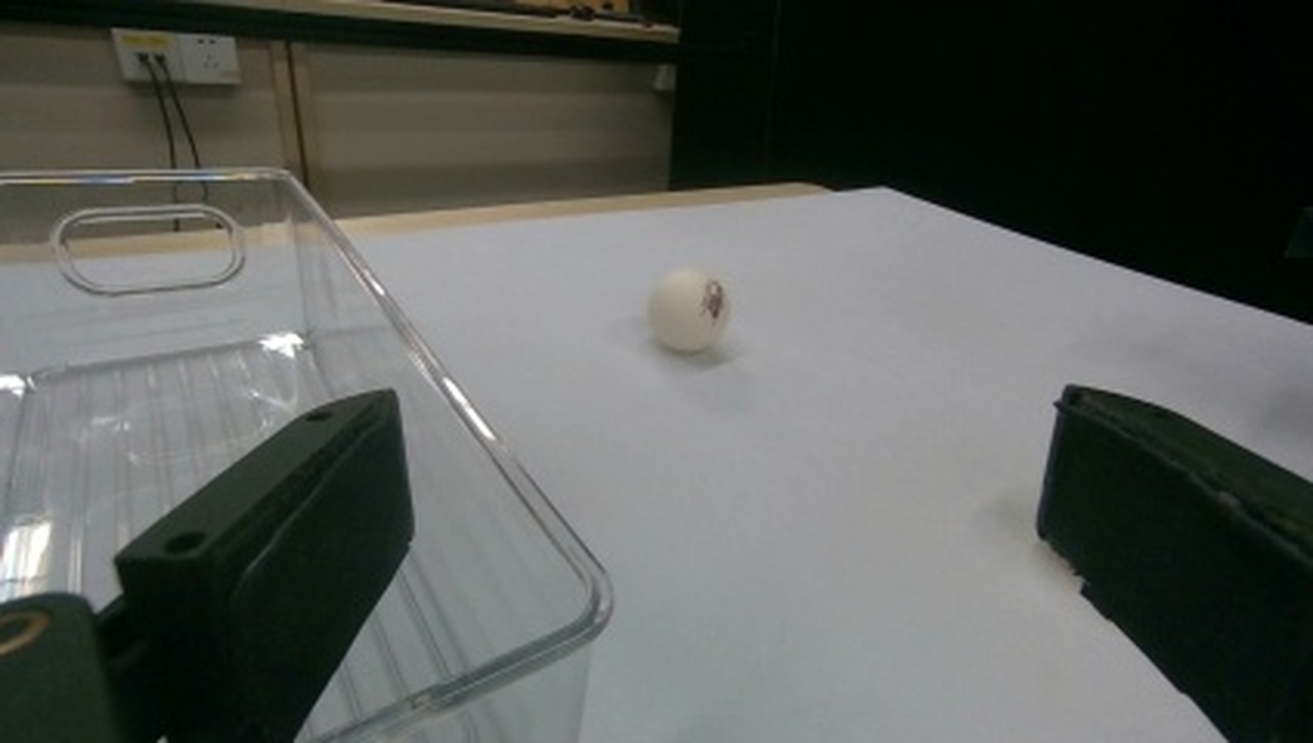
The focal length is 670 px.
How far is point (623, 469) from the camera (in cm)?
24.3
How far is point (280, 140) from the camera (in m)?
1.343
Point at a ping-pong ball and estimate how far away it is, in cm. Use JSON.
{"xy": [692, 298], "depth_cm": 30.8}
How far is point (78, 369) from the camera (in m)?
0.254
